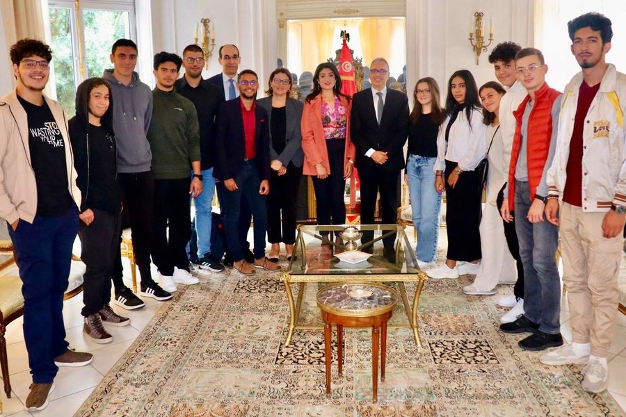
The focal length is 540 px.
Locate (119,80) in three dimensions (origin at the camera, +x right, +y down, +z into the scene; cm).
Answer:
(-123, -81, 343)

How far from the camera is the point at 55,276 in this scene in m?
2.62

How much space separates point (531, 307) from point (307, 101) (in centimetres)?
230

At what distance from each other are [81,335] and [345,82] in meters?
4.24

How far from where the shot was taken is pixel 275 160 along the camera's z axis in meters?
4.32

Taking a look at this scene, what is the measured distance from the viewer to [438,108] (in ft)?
13.5

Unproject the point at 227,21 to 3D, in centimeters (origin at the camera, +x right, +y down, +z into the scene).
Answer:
(-99, -218, 630)

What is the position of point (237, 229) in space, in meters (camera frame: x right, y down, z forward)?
(-0.61, 0.17, 4.38)

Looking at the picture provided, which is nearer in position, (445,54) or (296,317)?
(296,317)

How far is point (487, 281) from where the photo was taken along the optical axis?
149 inches

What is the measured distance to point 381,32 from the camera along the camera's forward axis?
6500 mm

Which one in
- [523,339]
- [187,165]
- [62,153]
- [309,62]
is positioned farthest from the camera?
[309,62]

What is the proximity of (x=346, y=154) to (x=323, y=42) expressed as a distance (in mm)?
2649

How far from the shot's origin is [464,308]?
3.55 meters

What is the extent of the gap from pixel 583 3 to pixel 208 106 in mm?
4076

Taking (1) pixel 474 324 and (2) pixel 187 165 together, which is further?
(2) pixel 187 165

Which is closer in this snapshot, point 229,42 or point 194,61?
point 194,61

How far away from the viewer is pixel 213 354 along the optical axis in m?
2.94

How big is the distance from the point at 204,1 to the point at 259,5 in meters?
0.63

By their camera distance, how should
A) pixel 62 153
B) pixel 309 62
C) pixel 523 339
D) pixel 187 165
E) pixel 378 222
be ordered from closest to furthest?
pixel 62 153 → pixel 523 339 → pixel 187 165 → pixel 378 222 → pixel 309 62

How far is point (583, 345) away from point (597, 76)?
4.25 feet

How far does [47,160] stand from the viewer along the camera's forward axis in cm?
248

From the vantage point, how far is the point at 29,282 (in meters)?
2.44
